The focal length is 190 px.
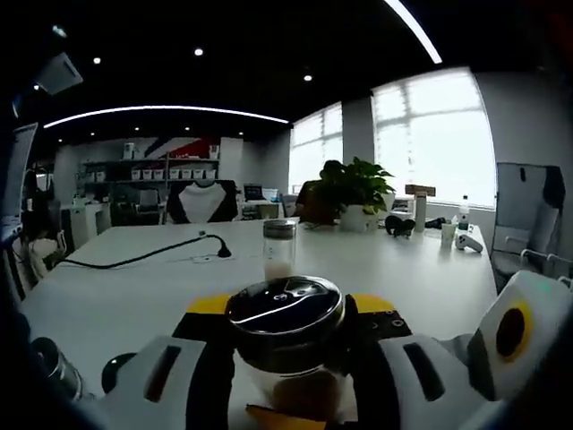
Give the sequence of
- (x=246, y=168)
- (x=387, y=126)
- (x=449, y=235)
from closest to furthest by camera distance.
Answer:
(x=449, y=235) < (x=387, y=126) < (x=246, y=168)

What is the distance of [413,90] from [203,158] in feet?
16.22

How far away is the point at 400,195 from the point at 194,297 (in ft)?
8.42

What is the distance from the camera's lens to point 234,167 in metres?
4.98

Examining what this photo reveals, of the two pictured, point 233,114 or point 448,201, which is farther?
point 233,114

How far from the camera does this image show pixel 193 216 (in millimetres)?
1044

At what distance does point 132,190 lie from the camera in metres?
3.30

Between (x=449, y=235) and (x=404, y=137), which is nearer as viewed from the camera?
(x=449, y=235)

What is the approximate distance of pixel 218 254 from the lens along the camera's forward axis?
469mm

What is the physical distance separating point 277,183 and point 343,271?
14.935 feet

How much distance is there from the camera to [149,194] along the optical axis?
3327 mm

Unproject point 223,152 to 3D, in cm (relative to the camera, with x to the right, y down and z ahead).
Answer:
(-193.4, -170.7, 480.7)

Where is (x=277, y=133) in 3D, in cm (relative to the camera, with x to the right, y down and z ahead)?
(-40.4, -216.7, 477.1)

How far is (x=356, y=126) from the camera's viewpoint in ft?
8.80

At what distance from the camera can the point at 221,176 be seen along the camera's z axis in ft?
15.67

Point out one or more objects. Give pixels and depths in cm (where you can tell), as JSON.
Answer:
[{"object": "long white table", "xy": [430, 278], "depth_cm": 32.8}, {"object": "black cable", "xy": [144, 255]}, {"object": "potted plant", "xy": [358, 193], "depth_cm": 85.9}, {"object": "seasoning bottle", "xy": [286, 346]}]

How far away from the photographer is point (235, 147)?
497.8cm

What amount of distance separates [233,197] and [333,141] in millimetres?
2677
